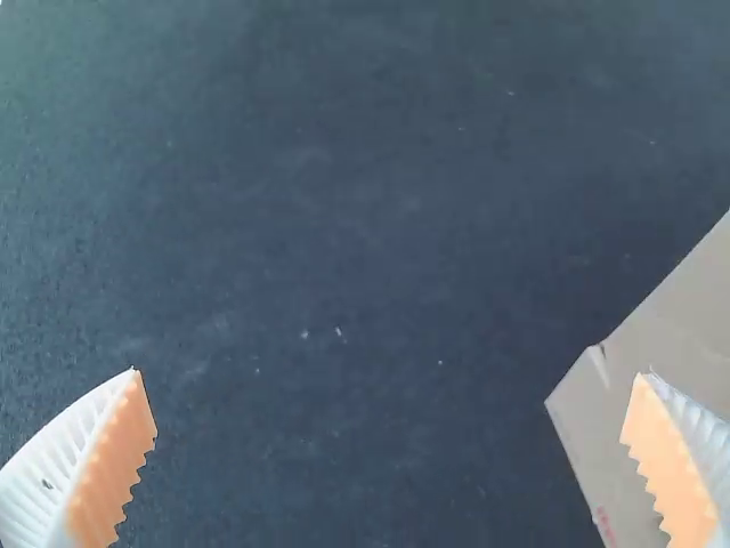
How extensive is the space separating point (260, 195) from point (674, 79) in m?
0.391

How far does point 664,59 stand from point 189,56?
1.447ft

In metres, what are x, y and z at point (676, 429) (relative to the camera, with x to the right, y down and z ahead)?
(0.052, 0.026, 0.102)

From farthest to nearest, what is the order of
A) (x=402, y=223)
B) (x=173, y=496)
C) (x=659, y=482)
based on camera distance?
(x=402, y=223), (x=173, y=496), (x=659, y=482)

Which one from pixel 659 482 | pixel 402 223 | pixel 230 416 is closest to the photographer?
pixel 659 482

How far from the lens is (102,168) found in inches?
16.63

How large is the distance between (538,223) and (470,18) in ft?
0.756

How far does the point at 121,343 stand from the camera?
357mm

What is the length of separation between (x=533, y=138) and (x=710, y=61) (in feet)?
0.877

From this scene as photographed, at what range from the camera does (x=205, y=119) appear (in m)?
0.448

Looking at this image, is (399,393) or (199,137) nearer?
(399,393)

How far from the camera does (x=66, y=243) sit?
15.33 inches

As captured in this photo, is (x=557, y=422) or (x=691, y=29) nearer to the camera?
(x=557, y=422)

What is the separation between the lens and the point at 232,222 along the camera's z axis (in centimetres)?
40.3

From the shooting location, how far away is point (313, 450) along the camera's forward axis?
1.095ft

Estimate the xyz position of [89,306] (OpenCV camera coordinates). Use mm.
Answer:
(-199, 14, 368)

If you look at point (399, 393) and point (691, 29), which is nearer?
point (399, 393)

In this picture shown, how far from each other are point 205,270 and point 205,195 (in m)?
0.060

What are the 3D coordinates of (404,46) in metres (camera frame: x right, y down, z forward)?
(0.009, -0.201, 0.498)

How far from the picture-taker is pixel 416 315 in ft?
1.235

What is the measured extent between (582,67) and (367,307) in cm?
29.9

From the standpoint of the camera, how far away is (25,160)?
426 mm

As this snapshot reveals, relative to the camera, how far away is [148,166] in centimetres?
42.4
